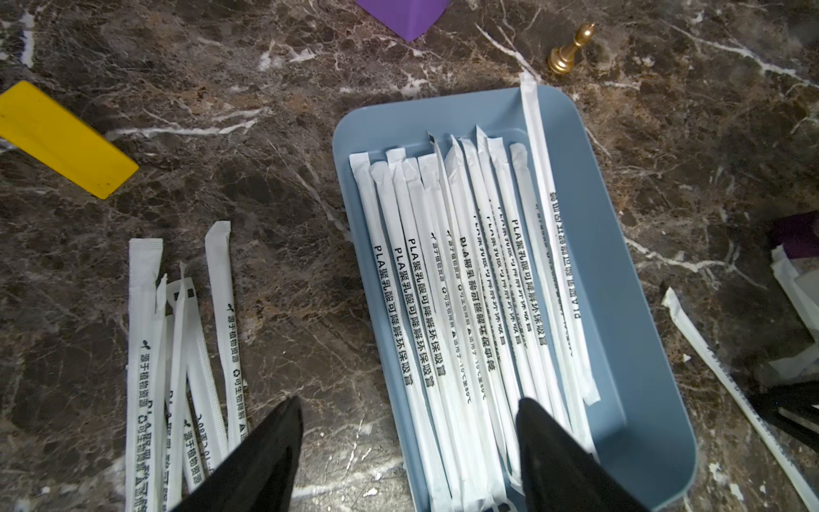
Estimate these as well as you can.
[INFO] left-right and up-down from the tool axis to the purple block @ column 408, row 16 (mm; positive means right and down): [5, -139]
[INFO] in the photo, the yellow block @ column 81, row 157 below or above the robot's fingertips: above
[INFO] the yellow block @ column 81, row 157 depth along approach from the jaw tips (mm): 113
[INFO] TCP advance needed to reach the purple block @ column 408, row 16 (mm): 222
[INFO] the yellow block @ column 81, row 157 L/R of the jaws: left
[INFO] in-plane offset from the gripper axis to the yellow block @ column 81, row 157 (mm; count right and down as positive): [-191, -57]
